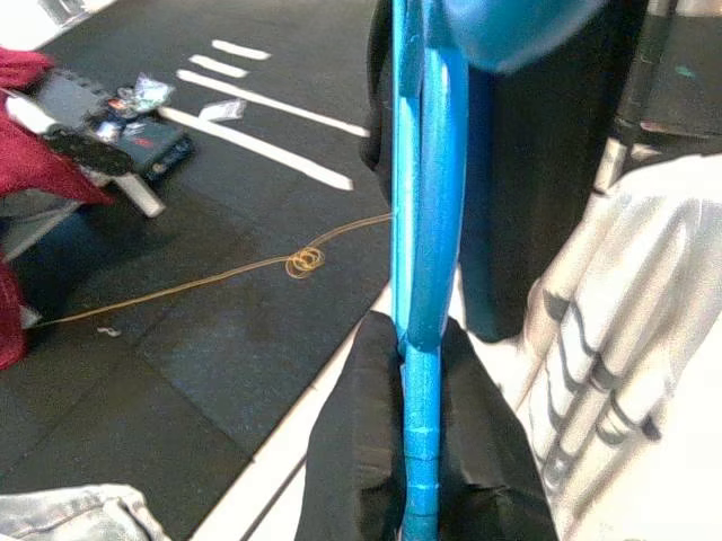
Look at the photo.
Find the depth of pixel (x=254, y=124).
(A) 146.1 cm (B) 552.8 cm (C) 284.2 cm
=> A
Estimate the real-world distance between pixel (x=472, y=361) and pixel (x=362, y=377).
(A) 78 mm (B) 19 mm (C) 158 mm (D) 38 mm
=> B
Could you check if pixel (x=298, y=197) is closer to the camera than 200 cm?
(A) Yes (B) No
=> A
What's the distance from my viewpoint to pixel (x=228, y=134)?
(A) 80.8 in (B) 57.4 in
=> B
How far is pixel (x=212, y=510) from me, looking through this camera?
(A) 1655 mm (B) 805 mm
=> B
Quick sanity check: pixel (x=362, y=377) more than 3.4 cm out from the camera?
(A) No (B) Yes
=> B
